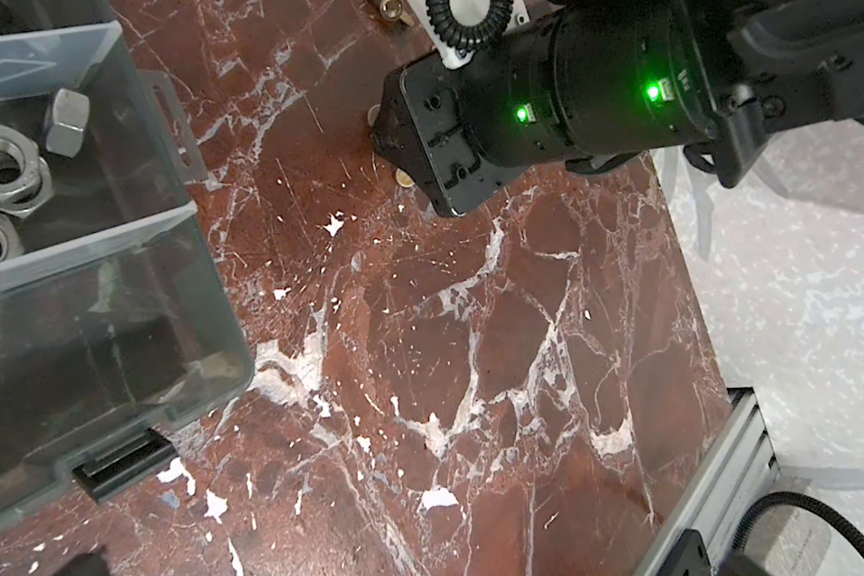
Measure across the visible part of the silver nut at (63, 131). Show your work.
Physical size ≈ 2.4 cm
Edge pixels: (57, 155), (74, 90)
Size in pixels = sqrt((74 - 57)^2 + (155 - 90)^2) = 67 px
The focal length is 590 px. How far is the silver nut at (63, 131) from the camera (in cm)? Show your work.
Distance = focal length * physical size / size in pixels = 590 * 2.4 / 67 = 21.1 cm
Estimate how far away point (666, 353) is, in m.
0.549
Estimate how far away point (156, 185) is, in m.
0.233
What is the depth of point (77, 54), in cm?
21.3
